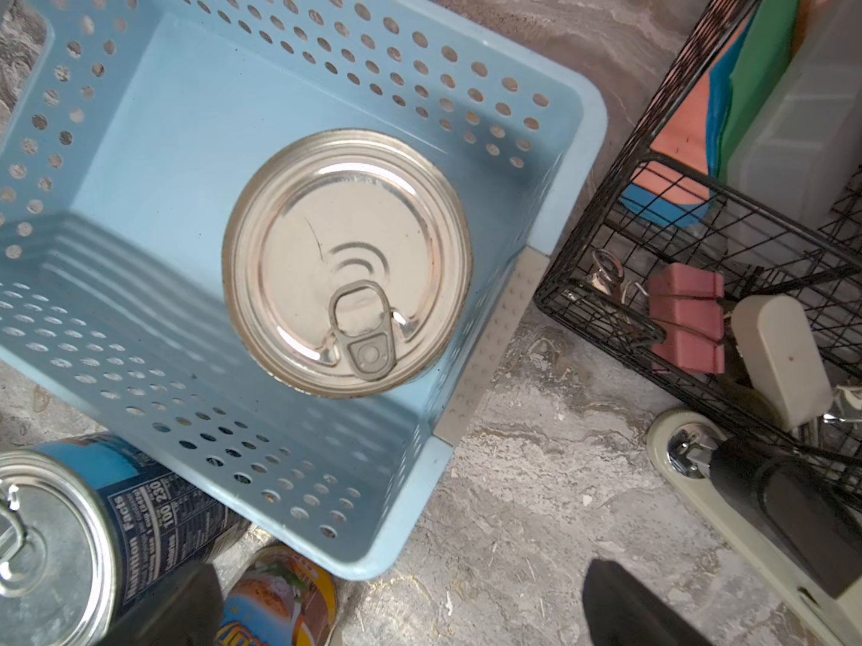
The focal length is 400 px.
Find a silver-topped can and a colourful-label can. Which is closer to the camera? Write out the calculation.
Silver-topped can: at (346, 257), depth: about 14.1 cm
Colourful-label can: at (279, 618), depth: about 19.3 cm
Depths: 14.1 < 19.3
Answer: silver-topped can
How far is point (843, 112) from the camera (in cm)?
14.6
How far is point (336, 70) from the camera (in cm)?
22.9
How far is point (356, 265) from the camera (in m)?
0.14
